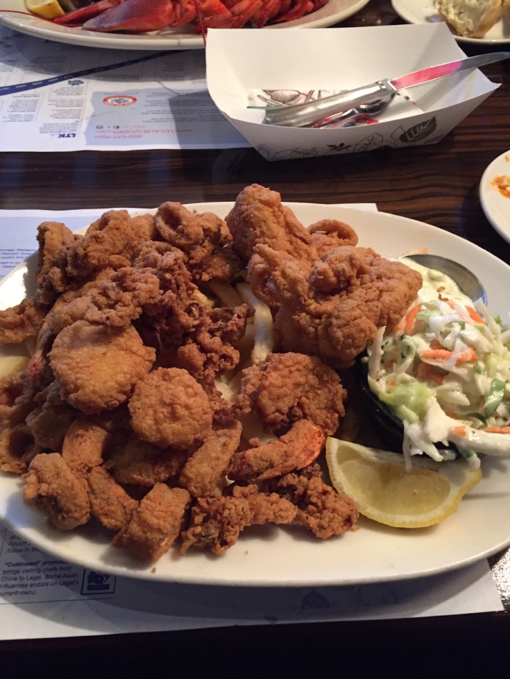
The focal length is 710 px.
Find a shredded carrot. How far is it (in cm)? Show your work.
Pixel: (449, 355)
Edge pixels: (419, 354), (476, 356)
Size in pixels = √((476 - 419)² + (356 - 354)²) = 57 px
Physical size ≈ 2.7 cm
Depth = focal length × physical size / size in pixels = 710 × 2.7 / 57 = 33.6 cm
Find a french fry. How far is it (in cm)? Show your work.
Pixel: (259, 325)
Edge pixels: (247, 283), (264, 359)
Size in pixels = √((264 - 247)² + (359 - 283)²) = 78 px
Physical size ≈ 4.1 cm
Depth = focal length × physical size / size in pixels = 710 × 4.1 / 78 = 37.3 cm
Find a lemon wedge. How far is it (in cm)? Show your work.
Pixel: (398, 484)
Edge pixels: (328, 468), (462, 498)
Size in pixels = √((462 - 328)² + (498 - 468)²) = 137 px
Physical size ≈ 6.5 cm
Depth = focal length × physical size / size in pixels = 710 × 6.5 / 137 = 33.7 cm
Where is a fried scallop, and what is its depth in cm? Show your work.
Pixel: (170, 409)
Edge pixels: (137, 383), (206, 435)
Size in pixels = √((206 - 137)² + (435 - 383)²) = 86 px
Physical size ≈ 3.9 cm
Depth = focal length × physical size / size in pixels = 710 × 3.9 / 86 = 32.2 cm
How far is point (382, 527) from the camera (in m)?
0.331
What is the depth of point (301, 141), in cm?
53.9
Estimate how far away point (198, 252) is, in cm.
39.2
